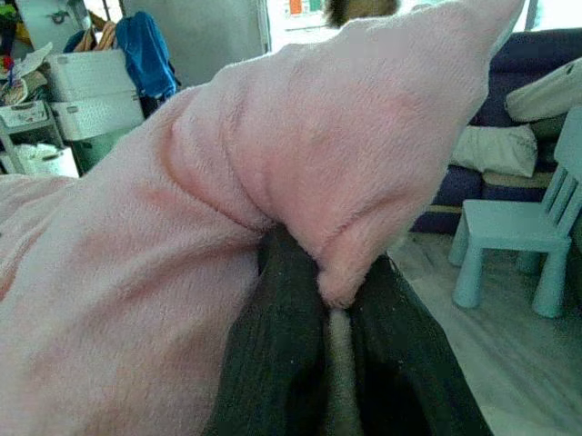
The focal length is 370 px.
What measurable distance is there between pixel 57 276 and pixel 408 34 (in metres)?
0.094

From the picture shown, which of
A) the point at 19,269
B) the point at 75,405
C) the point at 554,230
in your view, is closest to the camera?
the point at 75,405

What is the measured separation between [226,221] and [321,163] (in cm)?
3.3

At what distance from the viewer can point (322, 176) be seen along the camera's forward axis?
0.073 meters

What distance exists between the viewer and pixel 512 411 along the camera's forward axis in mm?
882

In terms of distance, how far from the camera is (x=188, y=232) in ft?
0.293

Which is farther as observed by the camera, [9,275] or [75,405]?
[9,275]

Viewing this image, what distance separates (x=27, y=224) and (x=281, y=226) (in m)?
0.094

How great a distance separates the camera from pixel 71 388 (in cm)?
7.2

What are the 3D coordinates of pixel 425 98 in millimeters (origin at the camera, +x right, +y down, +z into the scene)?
(25, -22, 69)

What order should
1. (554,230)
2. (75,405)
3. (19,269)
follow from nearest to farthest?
(75,405), (19,269), (554,230)

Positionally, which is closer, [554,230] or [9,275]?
[9,275]

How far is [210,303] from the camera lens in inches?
3.33

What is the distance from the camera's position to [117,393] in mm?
70

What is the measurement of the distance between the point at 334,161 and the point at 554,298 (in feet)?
4.143

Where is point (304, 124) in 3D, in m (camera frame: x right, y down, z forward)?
(0.002, -0.019, 0.076)

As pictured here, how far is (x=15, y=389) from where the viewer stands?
74 mm

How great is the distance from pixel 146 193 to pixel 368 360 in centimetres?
6.5

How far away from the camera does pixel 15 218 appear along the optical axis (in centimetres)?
13.6

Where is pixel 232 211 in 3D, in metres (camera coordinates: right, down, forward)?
(-0.015, -0.001, 0.093)

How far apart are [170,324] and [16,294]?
40mm

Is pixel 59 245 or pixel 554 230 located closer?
pixel 59 245

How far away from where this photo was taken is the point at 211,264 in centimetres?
9.0
